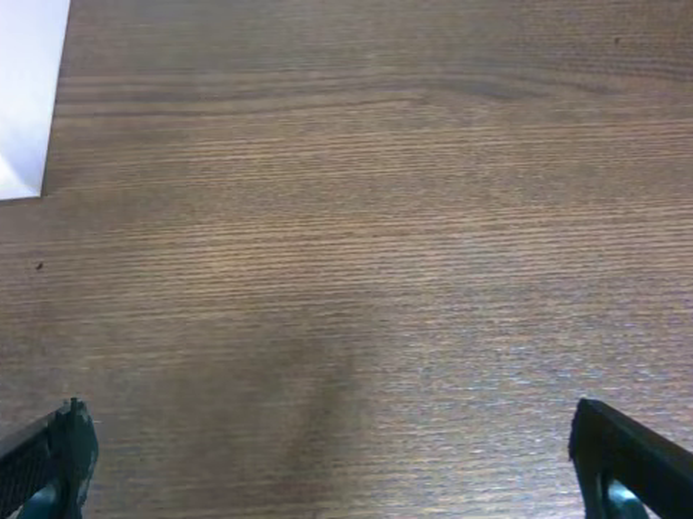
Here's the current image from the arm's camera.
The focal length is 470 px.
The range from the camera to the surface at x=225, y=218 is 20.0 cm.
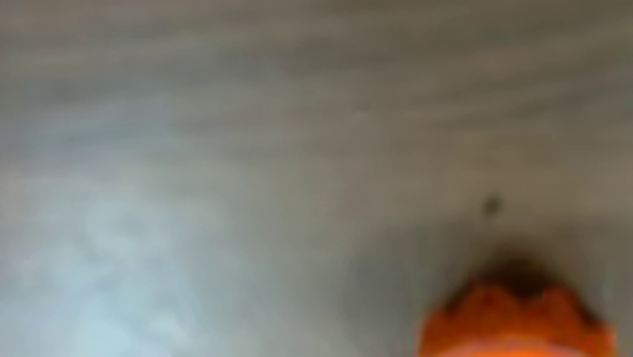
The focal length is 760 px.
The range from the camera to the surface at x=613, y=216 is 15.1 cm.
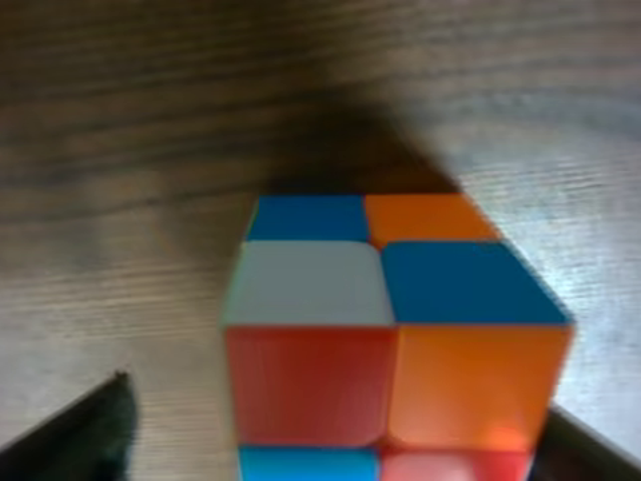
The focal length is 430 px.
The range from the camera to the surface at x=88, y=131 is 9.8 cm.
